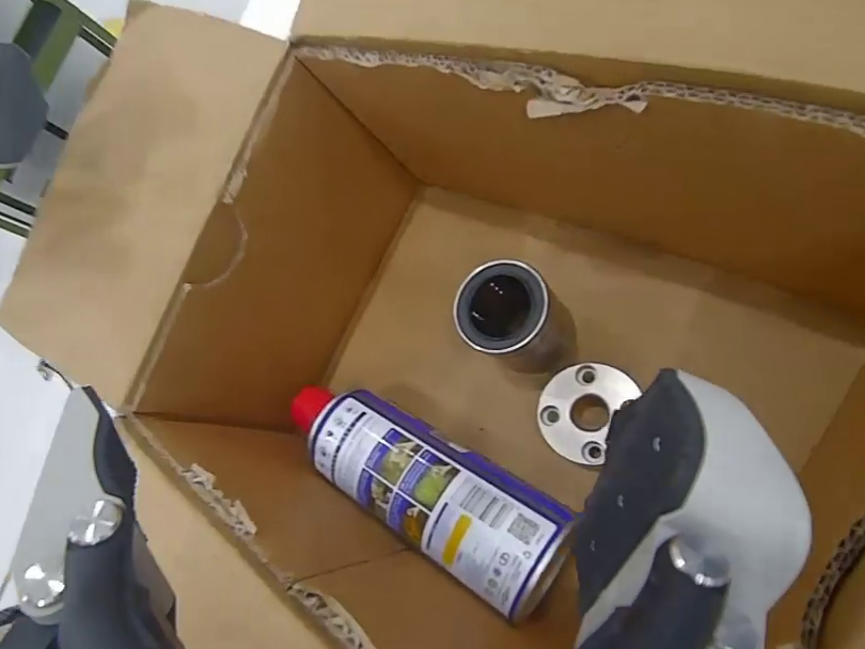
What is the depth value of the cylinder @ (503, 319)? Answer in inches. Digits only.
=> 10.8
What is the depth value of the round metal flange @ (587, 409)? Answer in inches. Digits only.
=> 11.3
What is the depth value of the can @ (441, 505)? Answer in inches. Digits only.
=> 10.6
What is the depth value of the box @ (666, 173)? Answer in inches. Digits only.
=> 8.0
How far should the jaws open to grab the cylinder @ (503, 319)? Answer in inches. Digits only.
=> 1.8
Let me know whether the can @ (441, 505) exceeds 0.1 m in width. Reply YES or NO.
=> NO
